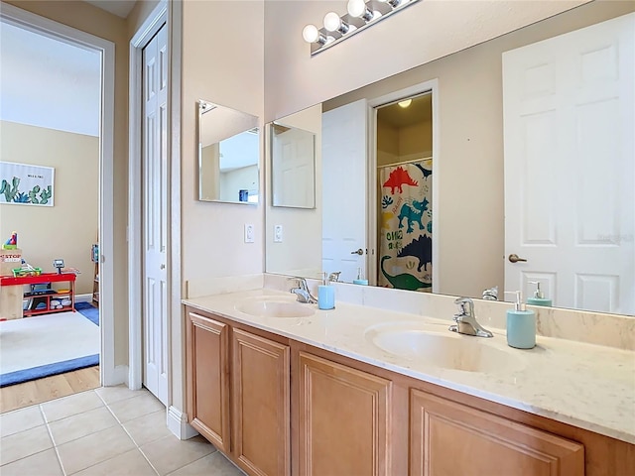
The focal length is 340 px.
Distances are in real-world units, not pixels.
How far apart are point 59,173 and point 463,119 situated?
6060 mm

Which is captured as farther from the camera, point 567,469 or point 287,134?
point 287,134

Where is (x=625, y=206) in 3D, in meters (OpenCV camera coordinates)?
(0.88, -0.09, 0.99)

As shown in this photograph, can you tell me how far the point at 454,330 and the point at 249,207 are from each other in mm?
1362

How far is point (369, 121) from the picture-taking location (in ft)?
5.38

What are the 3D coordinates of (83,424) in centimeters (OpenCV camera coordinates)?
(-134, 107, 197)

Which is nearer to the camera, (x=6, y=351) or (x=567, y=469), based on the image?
(x=567, y=469)

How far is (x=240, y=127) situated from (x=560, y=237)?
5.55ft

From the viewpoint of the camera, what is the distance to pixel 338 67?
68.7 inches

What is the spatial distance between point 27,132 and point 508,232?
6.42m

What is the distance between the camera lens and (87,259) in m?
5.59

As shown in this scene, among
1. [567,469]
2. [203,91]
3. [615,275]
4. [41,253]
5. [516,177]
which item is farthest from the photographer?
[41,253]

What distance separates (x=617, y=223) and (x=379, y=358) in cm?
80

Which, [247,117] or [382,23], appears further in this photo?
[247,117]

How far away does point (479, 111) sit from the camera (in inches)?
50.3

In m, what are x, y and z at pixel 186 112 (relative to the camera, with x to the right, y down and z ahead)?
(-0.69, -0.66, 1.81)

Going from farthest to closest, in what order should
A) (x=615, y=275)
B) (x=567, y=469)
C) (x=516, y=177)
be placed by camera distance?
(x=516, y=177)
(x=615, y=275)
(x=567, y=469)

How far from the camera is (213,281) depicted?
6.23ft

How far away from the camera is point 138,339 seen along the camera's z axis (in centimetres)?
245

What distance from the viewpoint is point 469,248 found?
4.27ft

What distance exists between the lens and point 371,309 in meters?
1.50

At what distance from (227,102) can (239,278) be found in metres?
1.02

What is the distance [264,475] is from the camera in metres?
1.33
